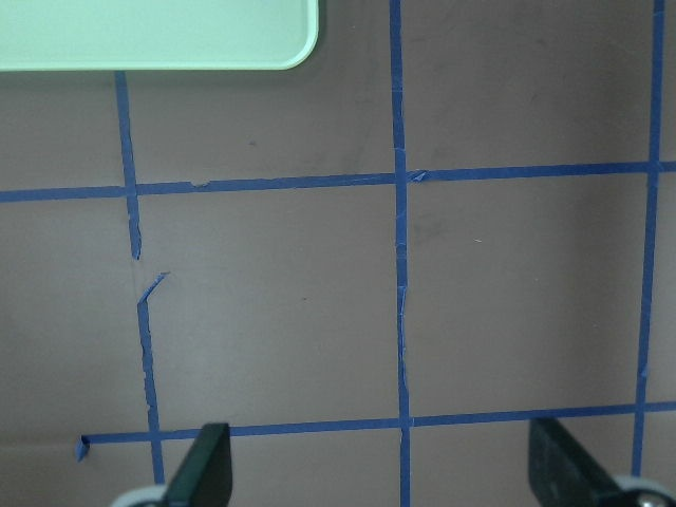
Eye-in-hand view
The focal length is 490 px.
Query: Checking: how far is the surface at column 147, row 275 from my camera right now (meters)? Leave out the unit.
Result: 0.46
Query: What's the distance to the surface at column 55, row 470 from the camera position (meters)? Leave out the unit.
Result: 0.49
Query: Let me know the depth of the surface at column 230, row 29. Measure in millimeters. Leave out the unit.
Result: 425
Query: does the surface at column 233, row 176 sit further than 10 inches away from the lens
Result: yes
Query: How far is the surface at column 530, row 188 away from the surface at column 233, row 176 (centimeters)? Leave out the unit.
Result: 28
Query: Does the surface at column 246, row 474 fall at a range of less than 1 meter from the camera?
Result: yes
